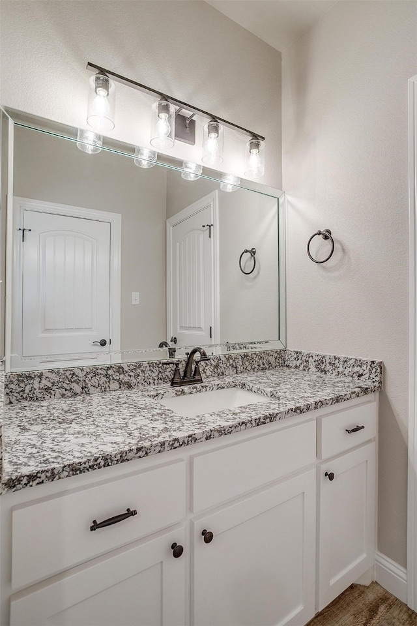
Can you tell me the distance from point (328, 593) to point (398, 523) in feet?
1.38

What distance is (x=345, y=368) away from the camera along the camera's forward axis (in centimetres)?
163

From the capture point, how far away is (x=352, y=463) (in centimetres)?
137

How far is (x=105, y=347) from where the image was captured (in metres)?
1.39

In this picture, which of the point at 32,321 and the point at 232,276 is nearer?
the point at 32,321

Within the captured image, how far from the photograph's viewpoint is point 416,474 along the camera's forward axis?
138cm

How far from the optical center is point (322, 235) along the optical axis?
1740mm

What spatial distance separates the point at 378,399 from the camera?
151cm

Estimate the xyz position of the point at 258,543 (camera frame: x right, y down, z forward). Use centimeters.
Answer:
(16, 73, 108)

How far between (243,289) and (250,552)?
118cm

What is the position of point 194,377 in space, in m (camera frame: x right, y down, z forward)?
(-0.06, 0.29, 1.53)

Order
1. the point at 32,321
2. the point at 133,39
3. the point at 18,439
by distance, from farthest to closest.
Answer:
the point at 133,39 > the point at 32,321 > the point at 18,439

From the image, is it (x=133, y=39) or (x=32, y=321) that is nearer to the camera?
(x=32, y=321)

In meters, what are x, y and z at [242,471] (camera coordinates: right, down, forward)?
(0.10, 0.48, 1.03)

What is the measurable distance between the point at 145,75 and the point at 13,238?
94cm

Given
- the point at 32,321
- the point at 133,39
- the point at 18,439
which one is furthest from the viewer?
the point at 133,39

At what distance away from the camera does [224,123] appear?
5.53 ft

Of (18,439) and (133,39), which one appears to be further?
(133,39)

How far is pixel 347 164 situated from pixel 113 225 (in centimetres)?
115

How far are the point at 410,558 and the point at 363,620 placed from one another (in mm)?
302

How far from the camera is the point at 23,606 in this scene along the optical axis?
2.26 ft

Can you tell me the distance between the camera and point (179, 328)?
1.59 metres

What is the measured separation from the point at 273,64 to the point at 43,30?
127cm
